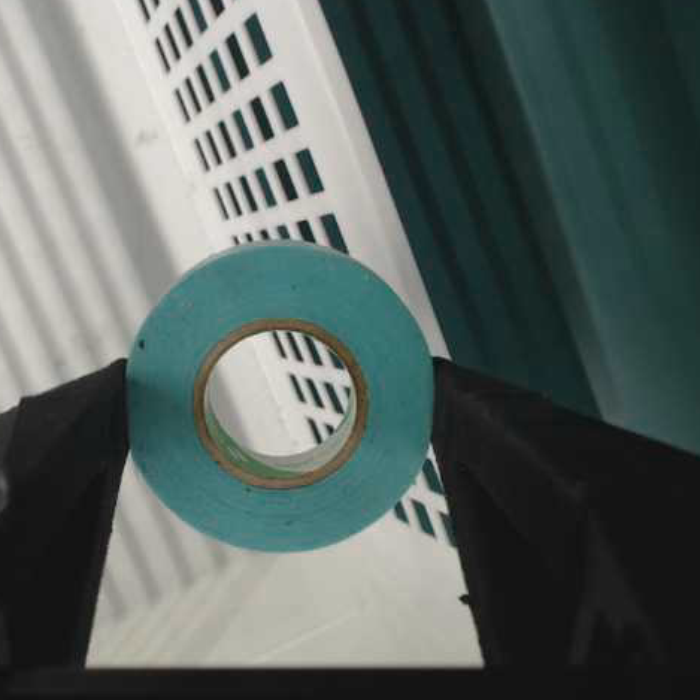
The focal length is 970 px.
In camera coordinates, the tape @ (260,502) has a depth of 15.6 cm.
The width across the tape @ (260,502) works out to 4.6 cm.
